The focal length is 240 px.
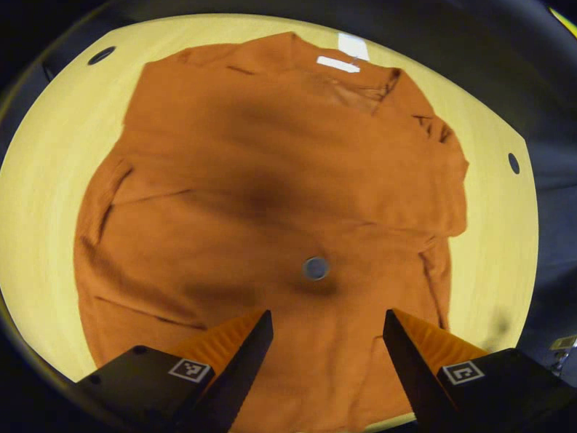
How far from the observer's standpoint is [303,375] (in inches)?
6.78

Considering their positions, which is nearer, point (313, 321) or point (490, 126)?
point (313, 321)

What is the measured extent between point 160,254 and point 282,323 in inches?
5.12

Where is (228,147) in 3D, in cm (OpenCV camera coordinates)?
(-6.0, -7.4, 21.0)

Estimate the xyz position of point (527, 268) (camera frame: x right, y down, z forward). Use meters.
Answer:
(0.487, 0.124, 0.275)

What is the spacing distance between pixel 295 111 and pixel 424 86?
0.27 metres

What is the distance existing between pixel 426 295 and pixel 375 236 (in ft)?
0.34

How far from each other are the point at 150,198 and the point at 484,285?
0.45 metres

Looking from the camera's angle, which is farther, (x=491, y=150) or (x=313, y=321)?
(x=491, y=150)

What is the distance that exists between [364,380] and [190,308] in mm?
194

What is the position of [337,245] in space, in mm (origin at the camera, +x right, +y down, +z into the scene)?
(45, 31, 210)

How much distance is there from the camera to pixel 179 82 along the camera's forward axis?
208mm

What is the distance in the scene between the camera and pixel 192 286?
18.5 cm

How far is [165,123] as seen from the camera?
0.669ft

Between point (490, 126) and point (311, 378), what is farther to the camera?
point (490, 126)

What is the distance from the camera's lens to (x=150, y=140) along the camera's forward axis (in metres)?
0.20

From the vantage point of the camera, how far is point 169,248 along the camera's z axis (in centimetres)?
19.0

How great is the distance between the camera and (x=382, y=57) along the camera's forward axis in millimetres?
290

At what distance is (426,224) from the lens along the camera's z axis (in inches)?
8.98

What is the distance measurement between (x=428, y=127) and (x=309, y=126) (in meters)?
0.17

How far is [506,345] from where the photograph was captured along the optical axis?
0.23 meters
